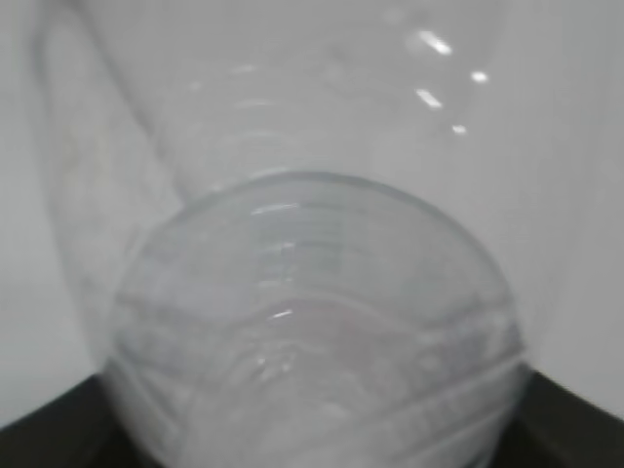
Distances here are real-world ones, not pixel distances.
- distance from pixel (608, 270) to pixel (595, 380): 7.4 cm
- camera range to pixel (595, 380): 32.3 cm
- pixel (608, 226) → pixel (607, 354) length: 8.5 cm
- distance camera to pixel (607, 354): 32.1 cm
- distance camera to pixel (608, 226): 32.6 cm
